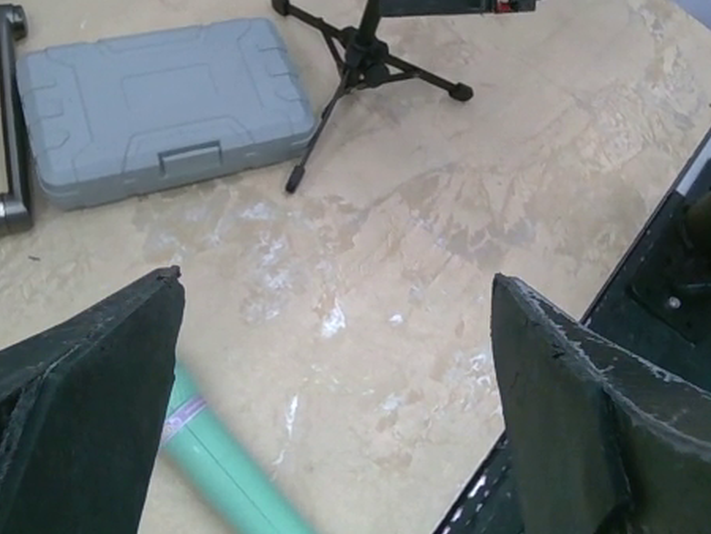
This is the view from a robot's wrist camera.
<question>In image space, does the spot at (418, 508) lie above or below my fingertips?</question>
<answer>below</answer>
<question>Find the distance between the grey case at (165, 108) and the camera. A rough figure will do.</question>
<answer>about 49 cm</answer>
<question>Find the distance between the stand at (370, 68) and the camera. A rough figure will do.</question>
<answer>about 53 cm</answer>
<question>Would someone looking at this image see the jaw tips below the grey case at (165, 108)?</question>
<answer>yes</answer>
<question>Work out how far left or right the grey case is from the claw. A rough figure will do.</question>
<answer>left: 14 cm</answer>
